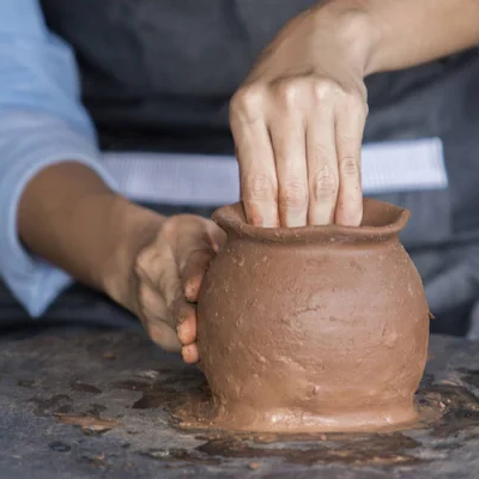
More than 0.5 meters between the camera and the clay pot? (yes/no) yes
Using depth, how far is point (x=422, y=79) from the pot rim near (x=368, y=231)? 0.403 meters
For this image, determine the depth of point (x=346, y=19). 1.148 meters
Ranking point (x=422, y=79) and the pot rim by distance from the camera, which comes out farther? point (x=422, y=79)
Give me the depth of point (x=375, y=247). 1.057 meters
